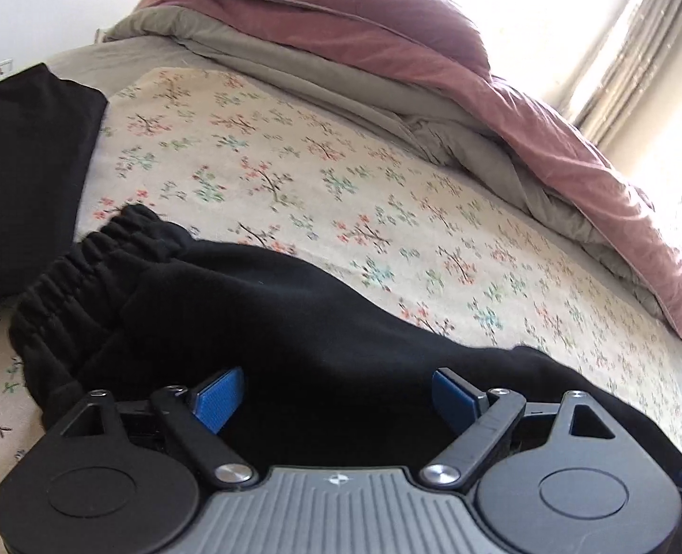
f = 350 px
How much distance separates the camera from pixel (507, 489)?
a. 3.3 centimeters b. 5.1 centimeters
b
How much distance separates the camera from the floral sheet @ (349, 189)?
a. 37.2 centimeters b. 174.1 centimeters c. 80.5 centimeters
a
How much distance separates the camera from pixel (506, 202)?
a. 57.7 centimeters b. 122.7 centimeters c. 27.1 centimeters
a
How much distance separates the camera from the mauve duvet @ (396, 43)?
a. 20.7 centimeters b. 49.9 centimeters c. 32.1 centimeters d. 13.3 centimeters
b
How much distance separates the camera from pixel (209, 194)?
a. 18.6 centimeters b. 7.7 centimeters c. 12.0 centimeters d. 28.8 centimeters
d
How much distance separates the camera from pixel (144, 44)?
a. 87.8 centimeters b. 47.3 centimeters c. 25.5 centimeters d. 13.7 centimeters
b
